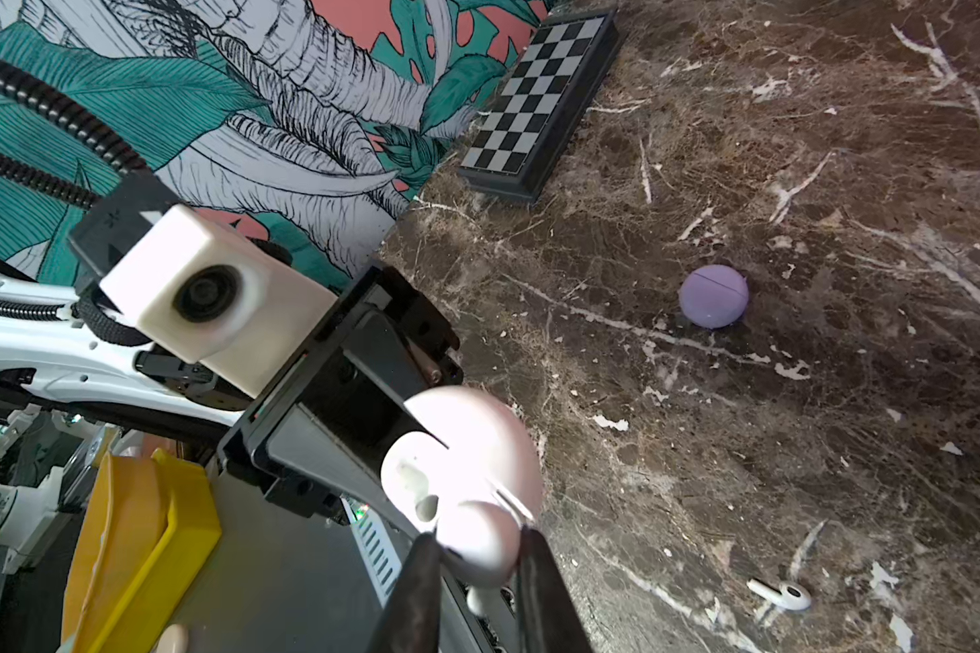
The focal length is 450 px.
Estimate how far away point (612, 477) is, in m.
0.37
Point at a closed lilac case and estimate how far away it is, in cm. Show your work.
Position in the image: (712, 295)
Opposite edges: (706, 265), (721, 328)
Size in the image = √((721 - 706)² + (328 - 265)²) = 65 px
Actual size ≈ 4.9 cm
Distance from the camera = focal length · actual size / size in the image = 450 · 4.9 / 65 = 33.9 cm
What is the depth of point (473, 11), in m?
0.70
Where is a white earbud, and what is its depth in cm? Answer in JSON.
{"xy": [480, 541], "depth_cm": 8.5}
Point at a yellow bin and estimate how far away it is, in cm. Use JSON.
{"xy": [141, 547], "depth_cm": 57.2}
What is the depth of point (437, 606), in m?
0.07
